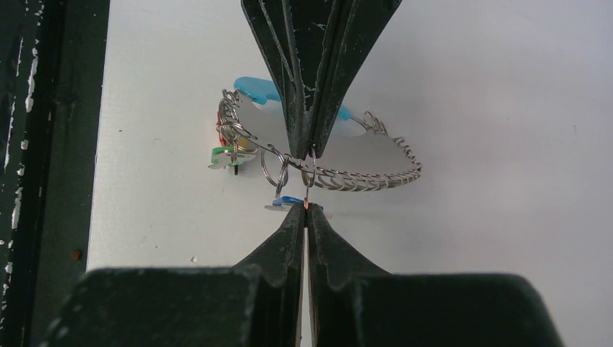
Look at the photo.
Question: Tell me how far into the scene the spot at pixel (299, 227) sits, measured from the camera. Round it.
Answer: Approx. 4 inches.

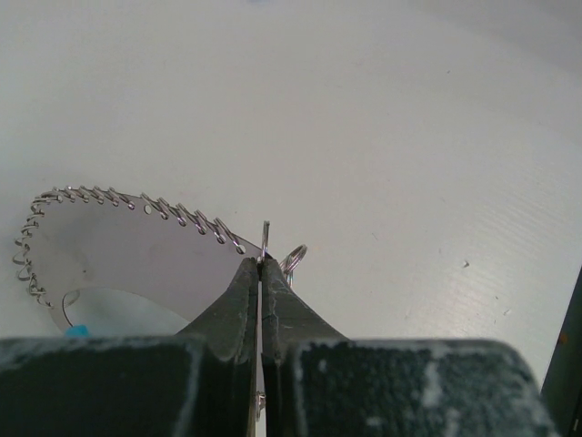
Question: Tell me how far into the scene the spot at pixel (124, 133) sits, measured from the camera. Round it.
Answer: Approx. 11 inches.

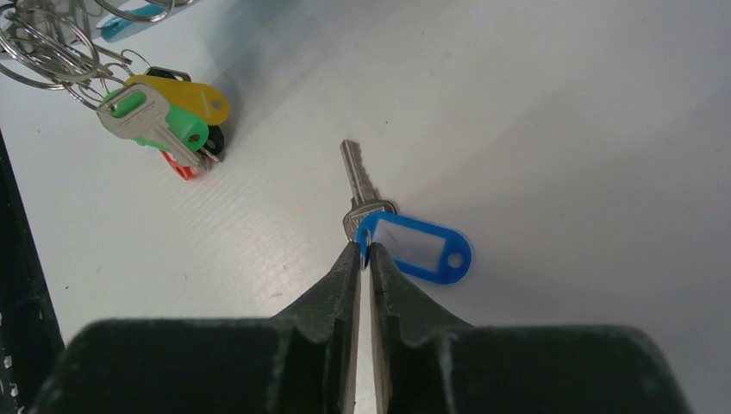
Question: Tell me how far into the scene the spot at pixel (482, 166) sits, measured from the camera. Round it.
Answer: Approx. 6 inches.

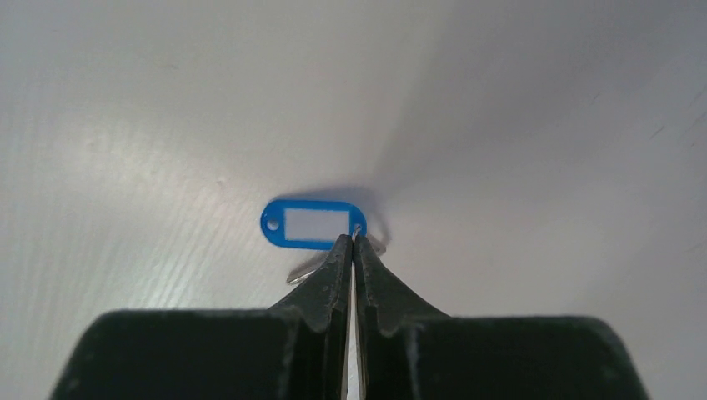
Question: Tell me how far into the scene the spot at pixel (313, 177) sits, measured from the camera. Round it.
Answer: Approx. 6 inches.

